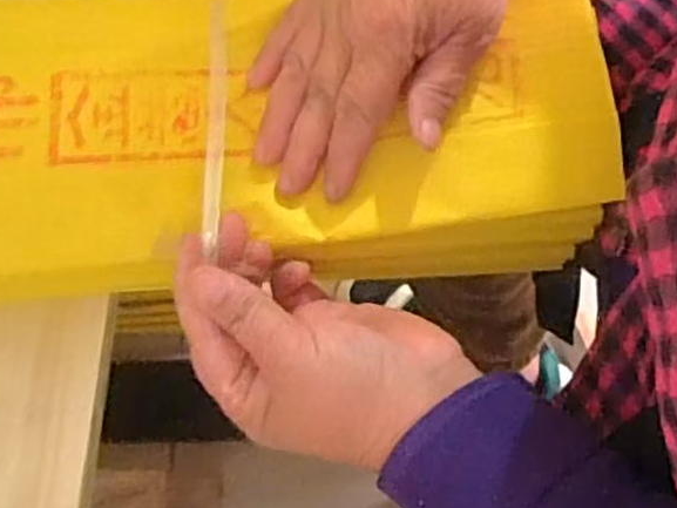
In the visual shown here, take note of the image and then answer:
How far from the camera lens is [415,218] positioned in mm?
350

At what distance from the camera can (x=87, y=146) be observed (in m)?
0.357

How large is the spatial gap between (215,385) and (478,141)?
0.149 m

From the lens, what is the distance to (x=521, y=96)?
0.342 m

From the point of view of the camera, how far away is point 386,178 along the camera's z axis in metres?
0.353

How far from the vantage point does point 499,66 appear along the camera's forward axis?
0.346 meters

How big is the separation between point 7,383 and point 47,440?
4.0cm

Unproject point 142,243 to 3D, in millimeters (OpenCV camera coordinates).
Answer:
(-84, -6, 365)

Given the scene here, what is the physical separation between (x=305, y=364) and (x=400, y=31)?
136 millimetres

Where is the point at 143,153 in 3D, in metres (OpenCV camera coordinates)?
(-0.083, -0.046, 0.358)

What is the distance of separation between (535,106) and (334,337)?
134 millimetres

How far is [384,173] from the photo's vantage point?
0.353 meters

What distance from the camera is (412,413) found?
0.982 ft

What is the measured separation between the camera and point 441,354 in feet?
1.055

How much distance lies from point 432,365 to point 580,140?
0.390 feet

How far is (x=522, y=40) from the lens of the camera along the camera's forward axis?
35.0 cm

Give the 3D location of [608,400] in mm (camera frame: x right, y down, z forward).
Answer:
(120, 64, 346)

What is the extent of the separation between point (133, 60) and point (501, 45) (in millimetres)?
167
